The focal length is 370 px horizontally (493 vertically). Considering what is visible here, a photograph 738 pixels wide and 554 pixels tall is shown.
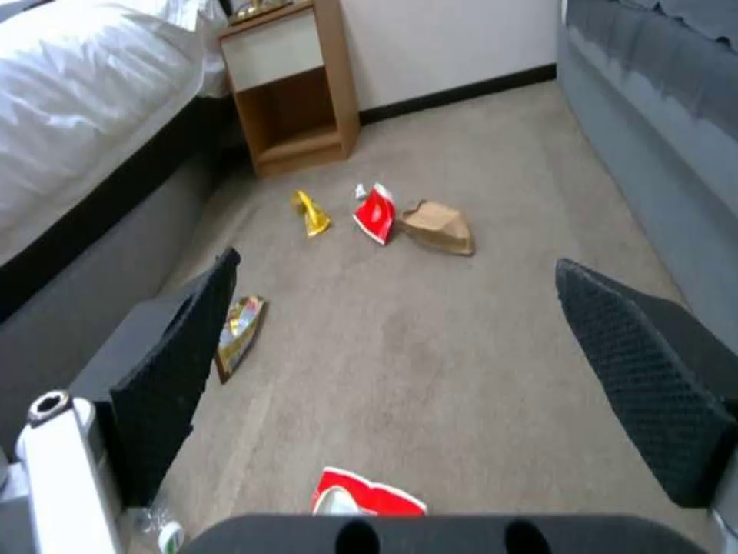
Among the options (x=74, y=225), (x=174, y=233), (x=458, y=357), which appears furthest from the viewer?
(x=174, y=233)

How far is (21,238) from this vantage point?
73.6 cm

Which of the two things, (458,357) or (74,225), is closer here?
(458,357)

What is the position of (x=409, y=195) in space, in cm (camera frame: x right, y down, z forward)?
(11.6, -17.4, 110.3)

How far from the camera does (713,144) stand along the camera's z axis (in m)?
0.449

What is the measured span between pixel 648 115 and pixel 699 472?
70.9cm

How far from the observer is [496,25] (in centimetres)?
142.0

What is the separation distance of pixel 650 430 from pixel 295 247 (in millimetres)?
1007

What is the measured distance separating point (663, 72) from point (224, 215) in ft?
4.051

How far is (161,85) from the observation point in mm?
1066

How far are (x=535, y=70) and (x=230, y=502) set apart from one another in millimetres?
1523

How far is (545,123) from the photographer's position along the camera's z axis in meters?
1.225

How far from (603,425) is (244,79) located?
1.311 metres

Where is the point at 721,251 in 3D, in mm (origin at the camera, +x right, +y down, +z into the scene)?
(455, -22, 479)

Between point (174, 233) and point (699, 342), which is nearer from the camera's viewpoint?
point (699, 342)

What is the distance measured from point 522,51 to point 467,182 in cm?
67.0

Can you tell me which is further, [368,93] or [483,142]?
[368,93]

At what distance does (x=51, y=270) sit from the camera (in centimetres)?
81.5

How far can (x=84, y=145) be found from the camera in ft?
2.786

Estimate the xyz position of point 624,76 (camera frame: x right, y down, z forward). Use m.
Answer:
(0.485, -0.283, 0.706)

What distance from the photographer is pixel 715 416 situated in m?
0.071

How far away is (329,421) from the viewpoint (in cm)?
61.8

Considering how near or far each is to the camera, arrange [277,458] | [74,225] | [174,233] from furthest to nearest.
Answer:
[174,233], [74,225], [277,458]
